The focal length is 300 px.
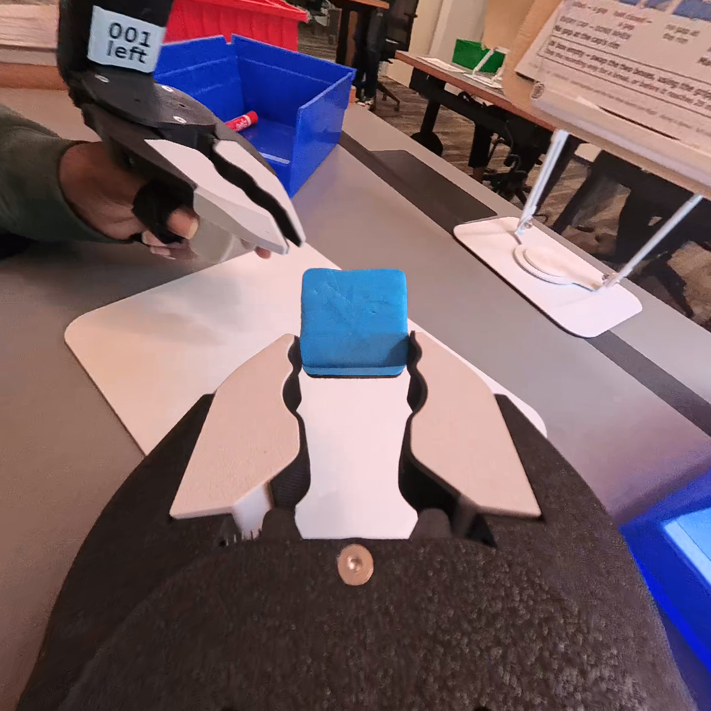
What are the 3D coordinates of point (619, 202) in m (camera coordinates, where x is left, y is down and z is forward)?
(-2.491, -1.440, 2.812)

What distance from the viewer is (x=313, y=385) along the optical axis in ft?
0.750

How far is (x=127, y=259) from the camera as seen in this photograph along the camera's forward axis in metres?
0.277

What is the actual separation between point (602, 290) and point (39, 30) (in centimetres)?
104.1

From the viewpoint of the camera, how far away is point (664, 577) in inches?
6.22

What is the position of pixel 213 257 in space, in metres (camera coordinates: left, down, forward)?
(0.097, -0.067, 0.203)

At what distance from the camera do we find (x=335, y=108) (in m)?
0.449

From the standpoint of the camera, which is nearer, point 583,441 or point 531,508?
point 531,508

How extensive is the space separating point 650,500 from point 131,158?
1.330 ft

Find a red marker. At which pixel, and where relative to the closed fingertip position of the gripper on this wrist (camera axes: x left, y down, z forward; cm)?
(241, 122), offset (18.5, -37.1, 34.2)

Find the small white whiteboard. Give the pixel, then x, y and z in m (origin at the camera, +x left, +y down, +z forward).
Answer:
(161, 346), at (0.147, -0.007, 0.227)

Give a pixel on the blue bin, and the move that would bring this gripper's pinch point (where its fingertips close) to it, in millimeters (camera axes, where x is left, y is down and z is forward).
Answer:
[307, 127], offset (56, -263, 211)

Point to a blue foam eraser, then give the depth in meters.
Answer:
(353, 321), 0.135 meters

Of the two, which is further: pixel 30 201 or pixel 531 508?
pixel 30 201

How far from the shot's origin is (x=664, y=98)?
245 mm

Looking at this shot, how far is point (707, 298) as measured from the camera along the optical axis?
6.724ft

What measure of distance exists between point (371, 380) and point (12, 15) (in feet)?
3.230

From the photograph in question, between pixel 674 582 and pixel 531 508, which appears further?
pixel 674 582

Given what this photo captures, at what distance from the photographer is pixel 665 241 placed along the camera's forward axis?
156.4 centimetres

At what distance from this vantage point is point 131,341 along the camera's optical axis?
0.225 meters

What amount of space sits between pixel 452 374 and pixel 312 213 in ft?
1.165
